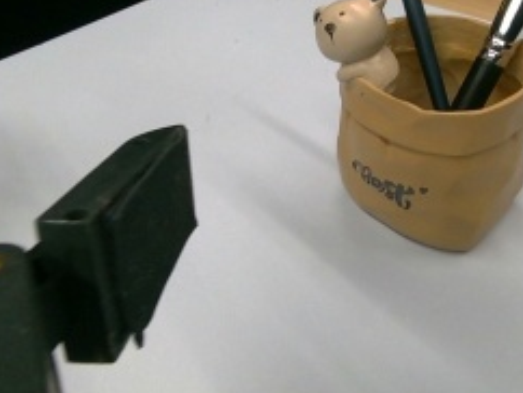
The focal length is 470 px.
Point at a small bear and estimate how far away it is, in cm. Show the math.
Location: (351, 22)
Edge pixels: (320, 47), (386, 35)
Size in the image = √((386 - 320)² + (47 - 35)²) = 67 px
True size ≈ 2.5 cm
Distance = focal length · true size / size in the image = 470 · 2.5 / 67 = 17.5 cm
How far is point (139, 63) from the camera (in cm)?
37.4
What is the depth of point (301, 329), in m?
0.18
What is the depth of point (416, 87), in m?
0.23
